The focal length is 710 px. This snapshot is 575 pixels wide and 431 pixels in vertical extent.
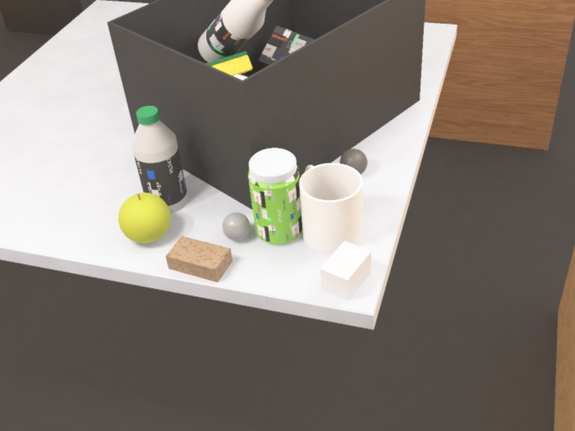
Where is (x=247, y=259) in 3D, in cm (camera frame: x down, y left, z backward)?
(6.1, 5.5, -98.0)

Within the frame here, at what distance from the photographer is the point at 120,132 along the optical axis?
1.25 m

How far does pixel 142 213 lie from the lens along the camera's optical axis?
3.204 ft

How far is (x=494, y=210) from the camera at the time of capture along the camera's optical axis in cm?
223.8

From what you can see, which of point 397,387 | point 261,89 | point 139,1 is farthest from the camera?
point 139,1

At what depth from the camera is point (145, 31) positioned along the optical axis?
3.720ft

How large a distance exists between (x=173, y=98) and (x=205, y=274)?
280 mm

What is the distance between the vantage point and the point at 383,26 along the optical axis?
1.09 metres

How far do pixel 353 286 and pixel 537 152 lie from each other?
5.767 ft

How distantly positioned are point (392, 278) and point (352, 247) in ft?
3.76

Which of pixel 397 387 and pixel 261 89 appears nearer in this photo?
pixel 261 89

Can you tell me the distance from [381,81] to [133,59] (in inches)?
15.38

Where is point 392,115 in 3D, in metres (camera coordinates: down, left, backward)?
(-0.171, -0.178, -1.213)

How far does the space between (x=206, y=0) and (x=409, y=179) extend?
18.02 inches

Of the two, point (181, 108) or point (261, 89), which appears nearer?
point (261, 89)

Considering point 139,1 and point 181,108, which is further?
point 139,1

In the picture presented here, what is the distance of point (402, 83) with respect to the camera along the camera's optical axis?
119.4 centimetres

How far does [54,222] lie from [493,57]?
5.490ft

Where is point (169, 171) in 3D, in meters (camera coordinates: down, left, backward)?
(-0.062, 0.169, -1.024)

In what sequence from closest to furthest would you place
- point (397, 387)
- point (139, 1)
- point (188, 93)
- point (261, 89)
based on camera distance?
point (261, 89), point (188, 93), point (397, 387), point (139, 1)

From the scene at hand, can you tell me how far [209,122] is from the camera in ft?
3.34

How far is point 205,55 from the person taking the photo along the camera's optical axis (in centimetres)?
117.9

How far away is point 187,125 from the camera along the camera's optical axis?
1067mm
